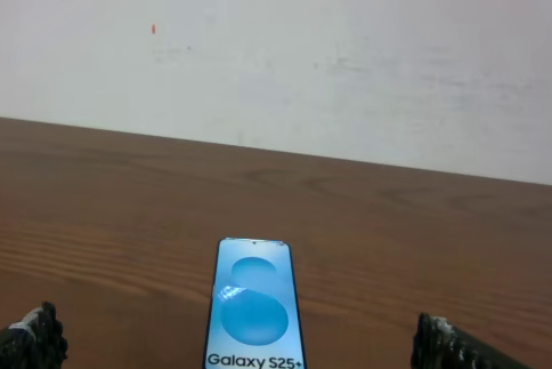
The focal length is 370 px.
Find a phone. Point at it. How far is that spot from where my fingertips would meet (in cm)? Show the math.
Where the fingertips would meet: at (237, 337), depth ≈ 9.5 cm
Phone: at (254, 346), depth ≈ 28.0 cm
Ahead = object depth - fingertip depth = 28.0 - 9.5 = 18.5 cm
Right of the fingertips ≈ 1.1 cm
Down from the fingertips ≈ 7.3 cm
Total distance = √(ahead² + right² + down²) = √(18.5² + 1.1² + 7.3²) = 19.9 cm
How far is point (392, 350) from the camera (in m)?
0.298
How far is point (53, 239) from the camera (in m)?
0.381
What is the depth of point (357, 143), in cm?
60.2
